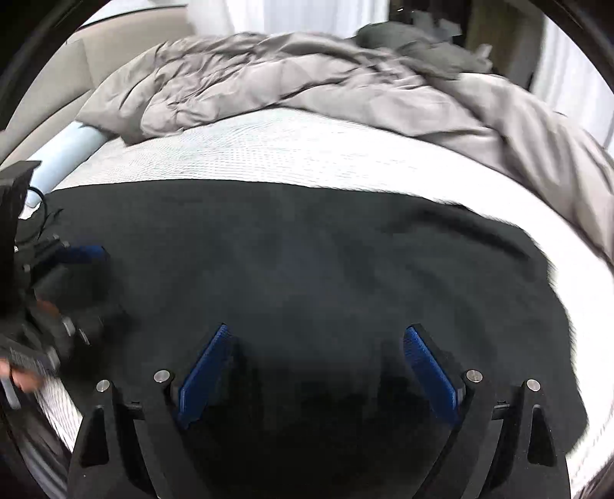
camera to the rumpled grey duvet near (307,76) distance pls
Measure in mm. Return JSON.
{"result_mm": 413}

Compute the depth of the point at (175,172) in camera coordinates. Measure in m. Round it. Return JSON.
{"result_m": 0.32}

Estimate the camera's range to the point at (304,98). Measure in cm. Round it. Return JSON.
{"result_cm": 43}

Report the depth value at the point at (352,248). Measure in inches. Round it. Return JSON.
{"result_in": 7}

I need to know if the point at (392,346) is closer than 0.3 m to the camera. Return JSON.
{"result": true}

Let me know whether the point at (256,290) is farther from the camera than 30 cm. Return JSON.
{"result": false}

